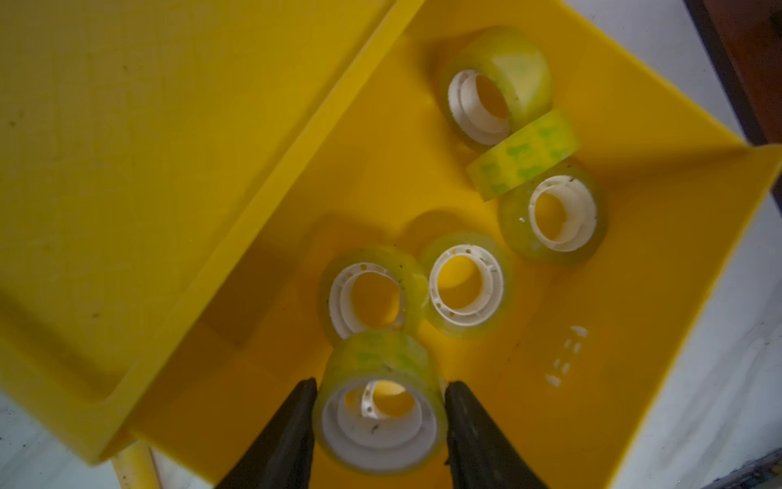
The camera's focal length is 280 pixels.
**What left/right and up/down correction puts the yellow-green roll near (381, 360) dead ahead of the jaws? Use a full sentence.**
Relative to where the gripper currently aims, the yellow-green roll near (381, 360) lies 0.0 in left and 0.8 in up.

